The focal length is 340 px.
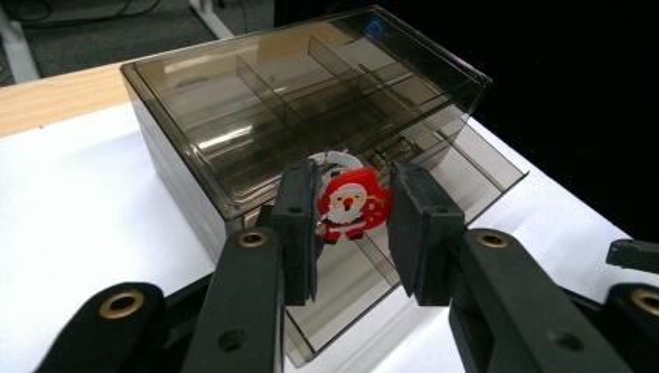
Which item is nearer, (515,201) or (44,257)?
(44,257)

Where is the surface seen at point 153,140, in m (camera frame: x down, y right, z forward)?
(-0.030, -0.116, 0.220)

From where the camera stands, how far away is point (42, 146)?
0.278 meters

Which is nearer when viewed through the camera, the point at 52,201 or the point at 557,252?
the point at 52,201

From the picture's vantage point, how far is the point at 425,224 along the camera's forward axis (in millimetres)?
80

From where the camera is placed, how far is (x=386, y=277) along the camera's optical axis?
260 millimetres

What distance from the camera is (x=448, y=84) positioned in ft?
0.916

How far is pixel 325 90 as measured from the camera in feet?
0.890

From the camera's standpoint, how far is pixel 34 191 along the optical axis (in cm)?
25.3

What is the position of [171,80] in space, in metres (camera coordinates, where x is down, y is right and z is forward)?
(-0.072, -0.106, 0.226)

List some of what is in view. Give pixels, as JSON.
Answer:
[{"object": "smoked transparent organiser box", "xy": [296, 94]}]

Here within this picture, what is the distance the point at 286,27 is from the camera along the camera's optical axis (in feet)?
0.892

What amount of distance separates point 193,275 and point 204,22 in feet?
6.016

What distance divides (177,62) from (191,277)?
5.77 inches

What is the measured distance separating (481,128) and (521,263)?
370 mm

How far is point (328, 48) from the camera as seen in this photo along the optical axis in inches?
11.15

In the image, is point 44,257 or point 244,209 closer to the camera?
point 244,209

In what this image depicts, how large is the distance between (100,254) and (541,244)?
361mm
